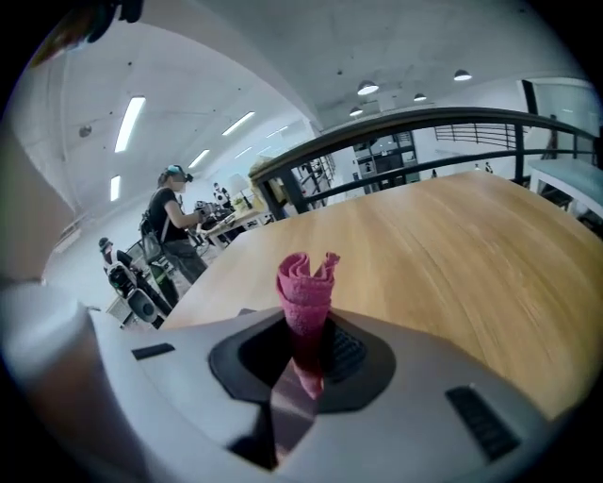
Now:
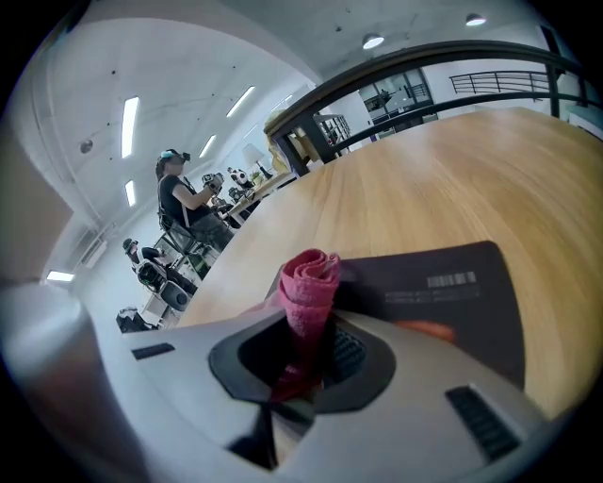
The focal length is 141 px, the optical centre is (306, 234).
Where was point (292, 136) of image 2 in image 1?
[272, 182]
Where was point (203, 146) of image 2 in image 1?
[195, 157]
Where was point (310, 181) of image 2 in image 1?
[278, 231]
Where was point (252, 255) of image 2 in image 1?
[221, 292]
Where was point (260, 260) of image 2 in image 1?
[227, 299]
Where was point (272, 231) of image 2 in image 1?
[239, 275]
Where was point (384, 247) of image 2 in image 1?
hidden
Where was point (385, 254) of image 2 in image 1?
hidden
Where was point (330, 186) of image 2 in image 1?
[289, 244]
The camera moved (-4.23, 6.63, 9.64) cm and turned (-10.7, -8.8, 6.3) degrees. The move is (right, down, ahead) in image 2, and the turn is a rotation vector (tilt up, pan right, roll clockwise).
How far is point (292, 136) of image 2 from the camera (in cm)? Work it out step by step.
In image 1: (272, 182)
Lens distortion: too large to triangulate
Depth ≈ 59.5 cm
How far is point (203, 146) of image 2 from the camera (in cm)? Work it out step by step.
In image 1: (195, 157)
Lens distortion: too large to triangulate
Depth ≈ 403.2 cm
